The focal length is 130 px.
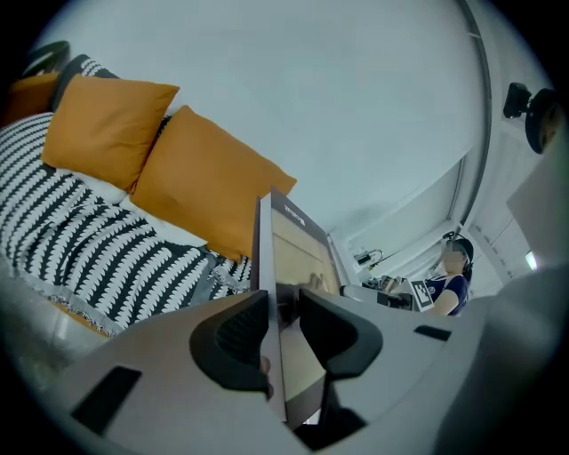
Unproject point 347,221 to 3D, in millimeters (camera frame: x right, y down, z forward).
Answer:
(478, -28, 963)

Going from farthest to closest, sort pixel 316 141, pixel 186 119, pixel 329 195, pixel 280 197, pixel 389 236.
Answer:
pixel 389 236 > pixel 329 195 > pixel 316 141 > pixel 186 119 > pixel 280 197

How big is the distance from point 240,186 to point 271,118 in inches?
12.81

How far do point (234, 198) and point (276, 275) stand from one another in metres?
0.427

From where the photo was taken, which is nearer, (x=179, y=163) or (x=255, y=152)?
(x=179, y=163)

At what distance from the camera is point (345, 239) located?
1117 mm

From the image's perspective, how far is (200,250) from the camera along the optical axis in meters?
0.510

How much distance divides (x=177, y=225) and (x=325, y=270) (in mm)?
525

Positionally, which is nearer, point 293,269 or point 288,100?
point 293,269

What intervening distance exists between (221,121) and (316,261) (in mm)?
643

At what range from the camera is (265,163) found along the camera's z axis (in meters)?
0.510

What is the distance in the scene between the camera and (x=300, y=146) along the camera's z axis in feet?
1.883

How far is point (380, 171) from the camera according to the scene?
2.276 feet

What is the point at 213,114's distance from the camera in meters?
0.427

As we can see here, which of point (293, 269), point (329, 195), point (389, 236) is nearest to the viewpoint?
point (293, 269)

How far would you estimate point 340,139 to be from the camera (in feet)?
1.854

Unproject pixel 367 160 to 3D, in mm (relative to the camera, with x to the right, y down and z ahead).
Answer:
(471, -367, 645)

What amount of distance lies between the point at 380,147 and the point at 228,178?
0.795 meters

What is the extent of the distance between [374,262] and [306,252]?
1.579 m

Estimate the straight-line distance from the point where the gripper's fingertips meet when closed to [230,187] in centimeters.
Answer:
44.5

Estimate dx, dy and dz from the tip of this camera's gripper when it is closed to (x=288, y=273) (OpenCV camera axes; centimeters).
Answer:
(-0.4, -1.0, 0.7)

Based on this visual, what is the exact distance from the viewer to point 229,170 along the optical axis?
0.447 metres

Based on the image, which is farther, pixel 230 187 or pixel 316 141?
pixel 316 141

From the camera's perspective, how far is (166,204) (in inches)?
14.48

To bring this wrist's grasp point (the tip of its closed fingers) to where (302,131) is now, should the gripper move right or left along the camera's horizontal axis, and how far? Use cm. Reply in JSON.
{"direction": "right", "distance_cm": 7.6}

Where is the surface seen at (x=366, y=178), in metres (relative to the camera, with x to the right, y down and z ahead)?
(0.504, -0.289, 0.721)

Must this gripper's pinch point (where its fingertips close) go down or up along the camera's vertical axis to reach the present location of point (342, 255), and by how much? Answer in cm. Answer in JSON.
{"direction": "down", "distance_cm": 15.1}
